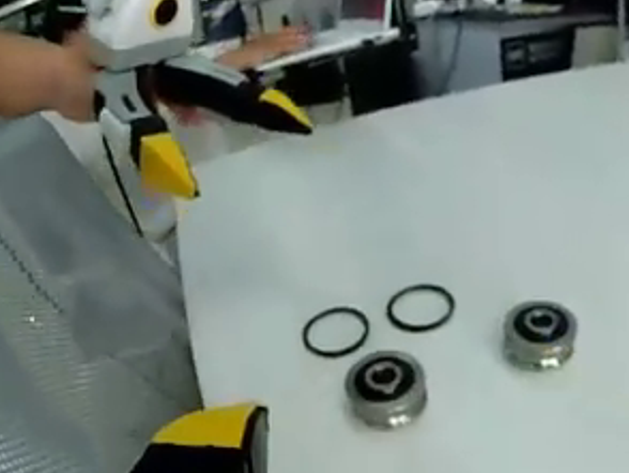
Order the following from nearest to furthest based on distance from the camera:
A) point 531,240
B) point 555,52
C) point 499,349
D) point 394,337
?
point 499,349 < point 394,337 < point 531,240 < point 555,52

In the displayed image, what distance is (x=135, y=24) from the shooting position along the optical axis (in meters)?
0.276

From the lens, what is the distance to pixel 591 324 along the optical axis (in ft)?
0.772

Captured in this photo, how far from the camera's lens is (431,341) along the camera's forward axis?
0.859 ft

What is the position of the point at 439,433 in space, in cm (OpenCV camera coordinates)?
(5.6, 10.0, 20.6)

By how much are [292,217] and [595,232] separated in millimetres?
275

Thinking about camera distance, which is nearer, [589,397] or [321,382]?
[589,397]

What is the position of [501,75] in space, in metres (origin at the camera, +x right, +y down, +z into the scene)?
(0.871, -0.771, 1.927)

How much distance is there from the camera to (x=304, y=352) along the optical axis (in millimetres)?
280

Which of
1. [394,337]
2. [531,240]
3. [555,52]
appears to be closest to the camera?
[394,337]

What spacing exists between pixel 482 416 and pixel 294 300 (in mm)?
161

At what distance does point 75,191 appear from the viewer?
323 mm

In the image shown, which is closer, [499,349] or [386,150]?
[499,349]

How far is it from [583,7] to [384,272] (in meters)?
2.632

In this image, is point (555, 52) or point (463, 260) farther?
point (555, 52)

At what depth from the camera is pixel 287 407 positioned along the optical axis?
243 mm

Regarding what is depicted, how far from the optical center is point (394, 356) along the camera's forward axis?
0.233 meters

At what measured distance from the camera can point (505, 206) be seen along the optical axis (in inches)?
14.84

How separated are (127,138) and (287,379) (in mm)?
179

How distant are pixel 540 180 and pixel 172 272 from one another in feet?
1.196

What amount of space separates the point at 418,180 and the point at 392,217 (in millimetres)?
77

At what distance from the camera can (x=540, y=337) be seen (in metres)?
0.219

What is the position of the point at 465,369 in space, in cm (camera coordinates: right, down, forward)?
(8.1, 7.6, 23.7)
